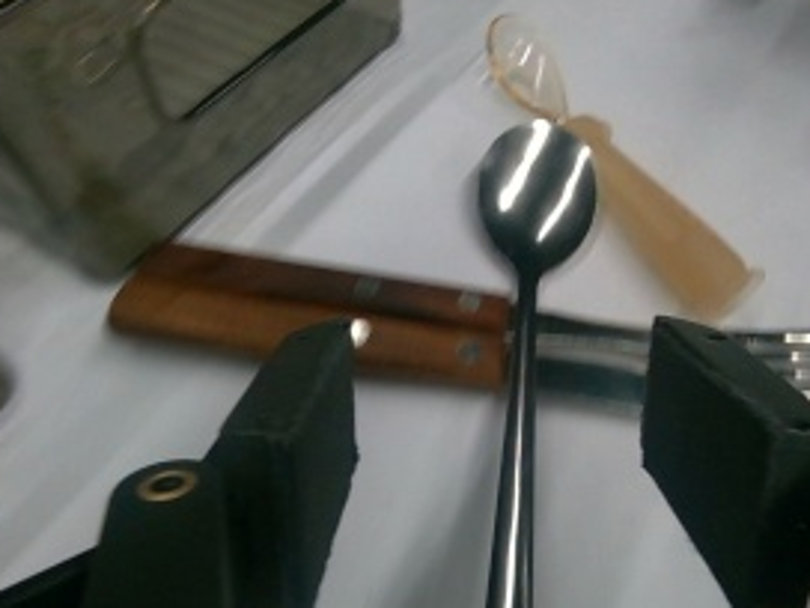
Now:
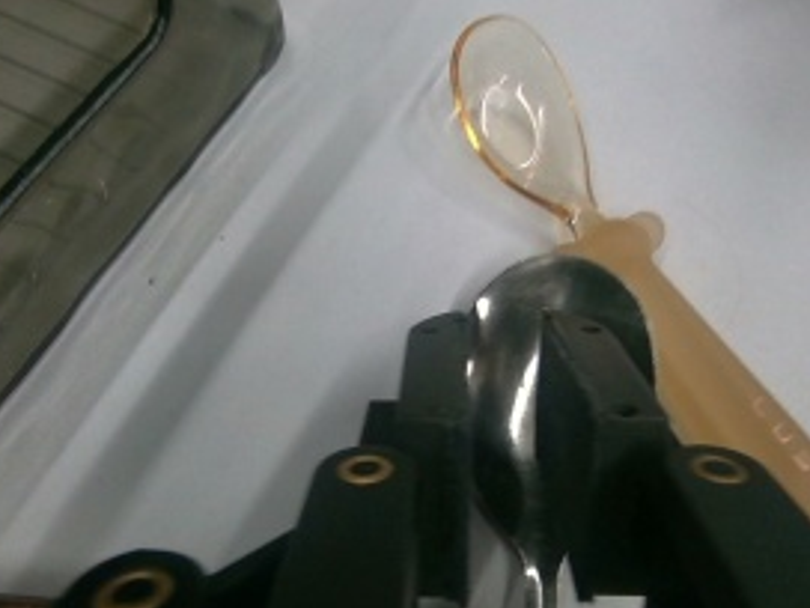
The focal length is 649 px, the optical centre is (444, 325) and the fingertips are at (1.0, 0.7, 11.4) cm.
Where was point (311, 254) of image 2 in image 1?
[402, 141]
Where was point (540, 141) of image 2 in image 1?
[539, 77]
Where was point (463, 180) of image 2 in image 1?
[493, 114]
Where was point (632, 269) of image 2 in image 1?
[595, 143]
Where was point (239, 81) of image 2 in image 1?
[373, 48]
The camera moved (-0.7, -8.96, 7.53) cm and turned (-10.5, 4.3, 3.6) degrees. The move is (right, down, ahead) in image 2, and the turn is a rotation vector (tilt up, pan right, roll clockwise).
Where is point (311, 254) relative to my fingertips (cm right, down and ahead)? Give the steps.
In image 1: (402, 141)
Lens distortion: small
Corrected for the turn = (402, 141) rotated by (10.5, -4.3, -3.6) degrees = (331, 7)
Shift in y = 7 − 254 = -247 px
Pixels from centre = 7 − 325 = -318 px
Depth = (focal length × move down − pixels from centre × move ahead) / shift = (649 × (-8.96) − (-318) × 7.53) / (-247) = (-5815.04 − (-2394.54)) / (-247) = -3420.5 / (-247) = 13.8 cm
Right of the camera = (x − centre x) × depth / focal length = (311 − 444) × 13.8 / 649 = -2.8 cm
Down from the camera = (y − centre y) × depth / focal length = (254 − 325) × 13.8 / 649 = -1.5 cm
Offset = (right, down, depth) − fingertips = (-2.8, -1.5, 13.8) − (1.0, 0.7, 11.4) = (-3.8, -2.2, 2.4) cm
Between the fingers? no
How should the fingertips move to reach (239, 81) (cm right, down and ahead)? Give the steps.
In image 1: (373, 48)
Lens distortion: small
Corrected for the turn = (373, 48) rotated by (10.5, -4.3, -3.6) degrees = (290, -104)
Shift in y = -104 − 81 = -185 px
Pixels from centre = -104 − 325 = -429 px
Depth = (focal length × move down − pixels from centre × move ahead) / shift = (649 × (-8.96) − (-429) × 7.53) / (-185) = (-5815.04 − (-3230.37)) / (-185) = -2584.67 / (-185) = 14.0 cm
Right of the camera = (x − centre x) × depth / focal length = (239 − 444) × 14.0 / 649 = -4.4 cm
Down from the camera = (y − centre y) × depth / focal length = (81 − 325) × 14.0 / 649 = -5.3 cm
Offset = (right, down, depth) − fingertips = (-4.4, -5.3, 14.0) − (1.0, 0.7, 11.4) = (-5.4, -6.0, 2.6) cm
Between the fingers? no
